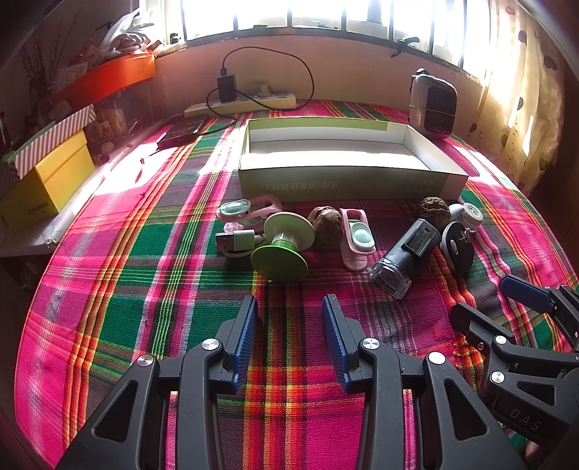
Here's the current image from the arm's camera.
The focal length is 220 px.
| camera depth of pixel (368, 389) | 6.3 centimetres |
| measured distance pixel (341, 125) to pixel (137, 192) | 28.3 centimetres |
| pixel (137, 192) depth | 21.9 centimetres |
